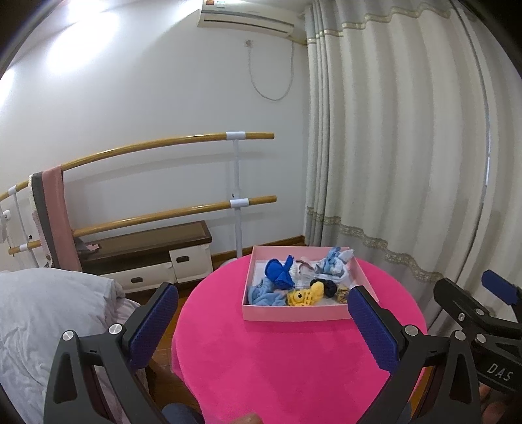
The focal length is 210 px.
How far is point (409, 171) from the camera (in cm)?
91.1
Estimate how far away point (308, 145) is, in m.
1.731
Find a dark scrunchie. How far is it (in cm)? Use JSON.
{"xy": [328, 285], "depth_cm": 45.9}
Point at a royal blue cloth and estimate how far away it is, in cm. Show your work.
Pixel: (277, 272)
Opposite edges: (264, 273), (289, 272)
Size in pixels = sqrt((289 - 264)^2 + (273 - 272)^2) = 25 px
True size: about 6.1 cm
Depth = focal length * true size / size in pixels = 210 * 6.1 / 25 = 51.2 cm
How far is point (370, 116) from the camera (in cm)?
107.5
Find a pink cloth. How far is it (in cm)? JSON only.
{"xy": [277, 365], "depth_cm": 30.9}
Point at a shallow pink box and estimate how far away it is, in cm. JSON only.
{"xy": [294, 314], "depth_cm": 39.1}
